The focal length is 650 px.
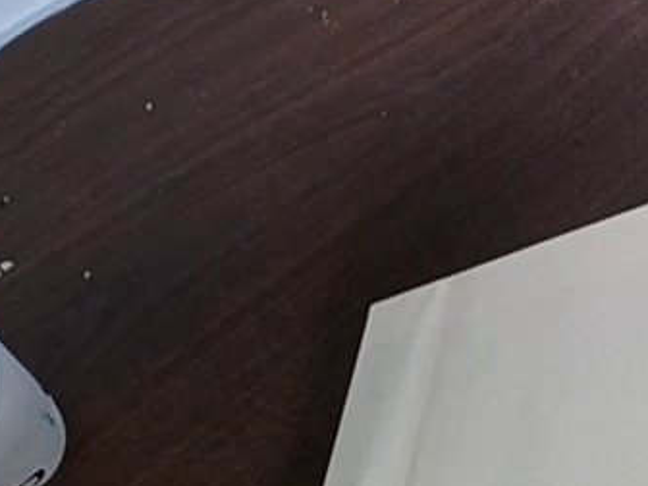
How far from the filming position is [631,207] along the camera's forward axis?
38.6cm

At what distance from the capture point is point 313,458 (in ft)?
1.035

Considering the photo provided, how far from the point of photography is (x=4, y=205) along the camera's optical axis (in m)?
0.381

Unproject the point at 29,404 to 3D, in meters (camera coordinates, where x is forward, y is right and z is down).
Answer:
(0.264, -0.132, 0.070)

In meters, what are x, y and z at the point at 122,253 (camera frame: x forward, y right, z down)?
(0.366, -0.117, 0.006)

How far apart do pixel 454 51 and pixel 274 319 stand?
0.233 m

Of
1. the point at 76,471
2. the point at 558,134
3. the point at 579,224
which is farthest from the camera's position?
the point at 558,134

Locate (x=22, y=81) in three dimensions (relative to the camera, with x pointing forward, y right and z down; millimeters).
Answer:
(427, -219, -117)

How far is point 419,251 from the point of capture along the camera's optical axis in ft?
1.208

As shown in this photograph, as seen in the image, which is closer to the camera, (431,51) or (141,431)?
(141,431)

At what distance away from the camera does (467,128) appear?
0.410 m

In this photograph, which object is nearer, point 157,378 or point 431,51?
point 157,378

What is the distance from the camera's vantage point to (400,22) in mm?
453

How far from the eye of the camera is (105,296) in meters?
0.354

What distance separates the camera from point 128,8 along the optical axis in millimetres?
460

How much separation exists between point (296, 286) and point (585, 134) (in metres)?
0.222

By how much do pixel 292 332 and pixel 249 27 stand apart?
0.753 feet

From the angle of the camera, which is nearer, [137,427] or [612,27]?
[137,427]

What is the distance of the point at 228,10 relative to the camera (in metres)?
0.457

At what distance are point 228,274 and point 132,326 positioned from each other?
0.061m

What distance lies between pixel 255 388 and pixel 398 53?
0.820 ft

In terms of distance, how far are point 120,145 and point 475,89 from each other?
23.8 cm

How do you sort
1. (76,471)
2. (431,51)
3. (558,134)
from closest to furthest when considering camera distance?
1. (76,471)
2. (558,134)
3. (431,51)
